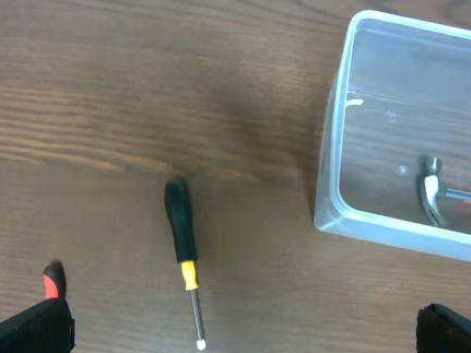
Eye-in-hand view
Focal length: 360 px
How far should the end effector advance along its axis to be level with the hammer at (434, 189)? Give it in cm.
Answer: 24.6 centimeters
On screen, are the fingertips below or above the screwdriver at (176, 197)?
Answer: below
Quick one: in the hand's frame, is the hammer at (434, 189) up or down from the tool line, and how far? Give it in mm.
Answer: down by 76 millimeters
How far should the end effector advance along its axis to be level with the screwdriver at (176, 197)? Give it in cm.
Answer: 22.1 centimeters
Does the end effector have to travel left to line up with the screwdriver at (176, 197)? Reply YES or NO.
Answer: YES
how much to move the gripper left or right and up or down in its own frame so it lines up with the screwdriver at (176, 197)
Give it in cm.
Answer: left by 6.3 centimeters; down by 7.2 centimeters
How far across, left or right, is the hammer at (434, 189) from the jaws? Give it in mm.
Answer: right by 187 millimeters
